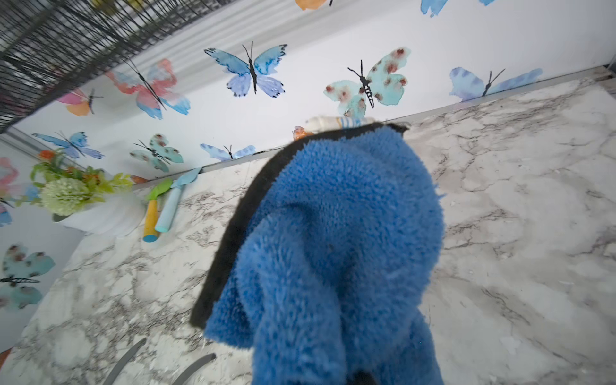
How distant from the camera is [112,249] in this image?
50.6 cm

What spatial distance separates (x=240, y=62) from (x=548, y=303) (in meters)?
0.500

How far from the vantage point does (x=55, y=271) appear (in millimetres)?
566

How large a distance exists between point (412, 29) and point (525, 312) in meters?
0.356

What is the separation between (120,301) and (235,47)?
48.8 cm

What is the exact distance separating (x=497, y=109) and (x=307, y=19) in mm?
323

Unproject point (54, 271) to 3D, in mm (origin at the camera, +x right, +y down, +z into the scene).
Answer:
(-671, 197, 564)

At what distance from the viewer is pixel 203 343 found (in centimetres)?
31.2

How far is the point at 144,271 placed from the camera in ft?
1.416

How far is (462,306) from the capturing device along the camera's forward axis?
232 millimetres

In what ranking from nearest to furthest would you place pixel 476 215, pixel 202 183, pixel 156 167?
pixel 476 215, pixel 202 183, pixel 156 167

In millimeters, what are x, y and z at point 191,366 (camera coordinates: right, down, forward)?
(-165, 229, 300)

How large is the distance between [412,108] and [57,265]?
94.3cm

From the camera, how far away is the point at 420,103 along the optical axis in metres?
0.398

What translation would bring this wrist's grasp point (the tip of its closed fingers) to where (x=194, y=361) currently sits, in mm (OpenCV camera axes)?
(-163, 173, 208)

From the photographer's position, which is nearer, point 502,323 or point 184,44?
point 502,323

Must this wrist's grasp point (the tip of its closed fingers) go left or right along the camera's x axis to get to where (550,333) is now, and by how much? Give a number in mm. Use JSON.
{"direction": "right", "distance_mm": 223}

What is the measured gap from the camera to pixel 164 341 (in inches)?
13.26

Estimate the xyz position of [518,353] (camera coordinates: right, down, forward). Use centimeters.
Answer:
(19.5, 14.1, 20.0)

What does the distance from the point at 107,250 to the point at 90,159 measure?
256mm

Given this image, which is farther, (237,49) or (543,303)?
(237,49)

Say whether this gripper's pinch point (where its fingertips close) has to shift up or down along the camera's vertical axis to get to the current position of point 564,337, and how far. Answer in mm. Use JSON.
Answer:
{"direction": "down", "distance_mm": 74}

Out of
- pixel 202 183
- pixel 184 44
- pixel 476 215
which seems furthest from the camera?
pixel 202 183

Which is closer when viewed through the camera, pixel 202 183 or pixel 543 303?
pixel 543 303

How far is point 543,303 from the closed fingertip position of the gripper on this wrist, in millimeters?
263

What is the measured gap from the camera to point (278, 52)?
359 millimetres

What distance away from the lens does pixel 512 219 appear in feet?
0.840
